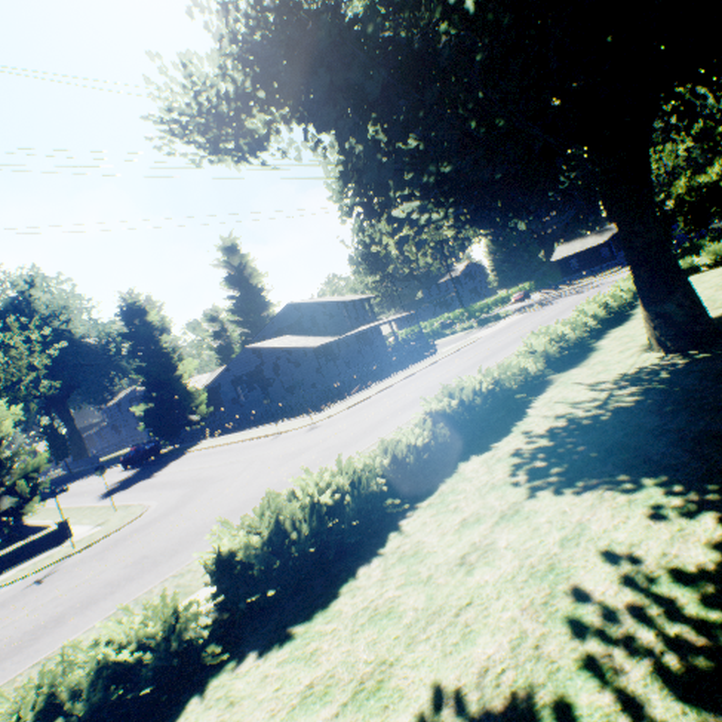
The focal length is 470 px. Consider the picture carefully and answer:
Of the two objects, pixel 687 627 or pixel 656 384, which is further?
pixel 656 384

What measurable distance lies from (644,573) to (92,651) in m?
7.37

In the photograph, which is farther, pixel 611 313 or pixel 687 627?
pixel 611 313

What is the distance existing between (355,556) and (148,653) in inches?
146

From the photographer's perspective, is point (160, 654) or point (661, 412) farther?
point (661, 412)

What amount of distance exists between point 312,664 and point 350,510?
10.9 ft

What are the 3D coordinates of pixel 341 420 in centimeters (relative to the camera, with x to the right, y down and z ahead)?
(-105, 313, 2562)

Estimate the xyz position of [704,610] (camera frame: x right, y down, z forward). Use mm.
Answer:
(3540, 2552, 5057)

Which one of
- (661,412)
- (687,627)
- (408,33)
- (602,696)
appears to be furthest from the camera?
(661,412)

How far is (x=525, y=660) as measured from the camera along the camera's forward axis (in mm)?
5292

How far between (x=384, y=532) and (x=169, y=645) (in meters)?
4.24

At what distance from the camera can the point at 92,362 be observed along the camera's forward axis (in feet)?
239

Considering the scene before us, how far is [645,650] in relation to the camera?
4.86 meters

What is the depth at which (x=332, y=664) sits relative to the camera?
6.41 m

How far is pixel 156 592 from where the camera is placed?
10.9m

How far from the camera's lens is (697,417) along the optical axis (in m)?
9.62

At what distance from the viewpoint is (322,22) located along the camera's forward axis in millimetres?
7346

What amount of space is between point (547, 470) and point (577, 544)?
9.60 ft

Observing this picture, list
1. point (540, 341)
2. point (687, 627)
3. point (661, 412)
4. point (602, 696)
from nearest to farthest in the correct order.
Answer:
point (602, 696)
point (687, 627)
point (661, 412)
point (540, 341)

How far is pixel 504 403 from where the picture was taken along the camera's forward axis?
14.8 m

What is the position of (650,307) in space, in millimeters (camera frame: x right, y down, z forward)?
(9285, -1741, 15225)

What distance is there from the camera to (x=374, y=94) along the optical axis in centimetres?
876

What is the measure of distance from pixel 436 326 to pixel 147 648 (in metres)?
56.8
